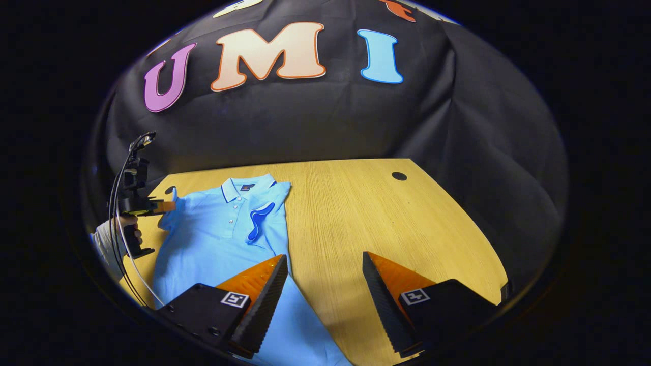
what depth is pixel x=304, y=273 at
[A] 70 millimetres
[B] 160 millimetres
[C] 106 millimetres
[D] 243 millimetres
D
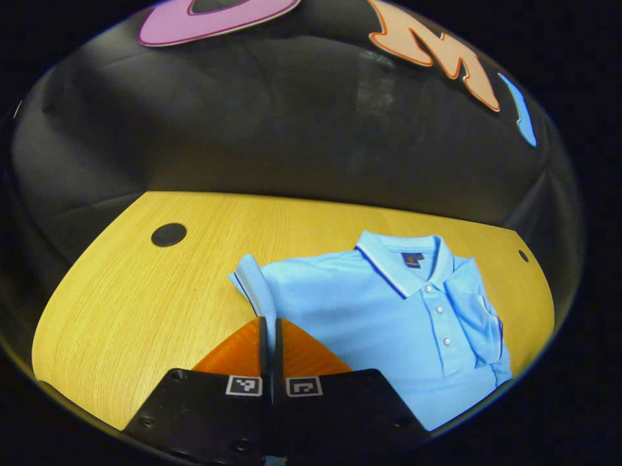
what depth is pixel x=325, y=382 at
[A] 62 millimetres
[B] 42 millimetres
A
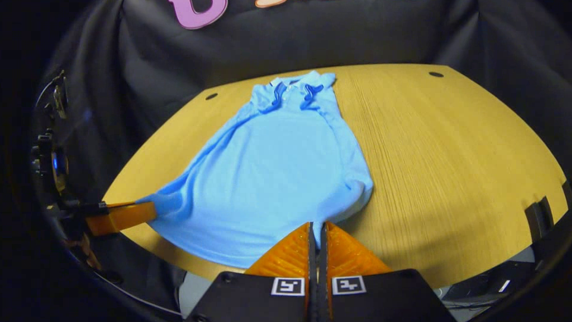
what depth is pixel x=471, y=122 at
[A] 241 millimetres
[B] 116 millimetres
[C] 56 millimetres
A
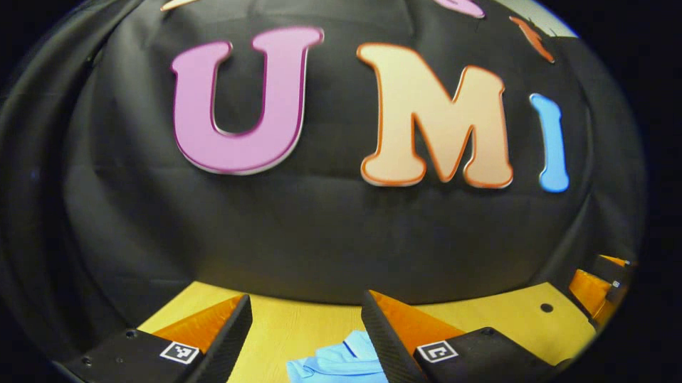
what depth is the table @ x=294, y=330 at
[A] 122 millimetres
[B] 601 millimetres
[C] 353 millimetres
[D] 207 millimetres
C
